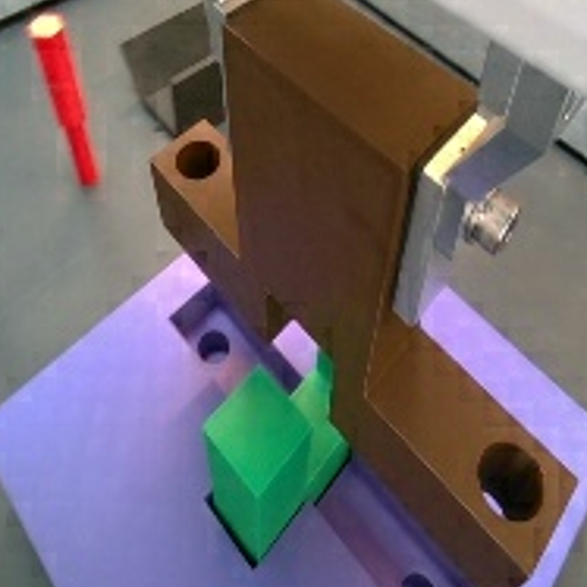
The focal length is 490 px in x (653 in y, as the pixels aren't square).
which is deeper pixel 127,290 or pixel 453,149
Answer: pixel 127,290
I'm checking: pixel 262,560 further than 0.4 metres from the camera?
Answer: no
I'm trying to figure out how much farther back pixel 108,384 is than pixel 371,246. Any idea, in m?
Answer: 0.122 metres
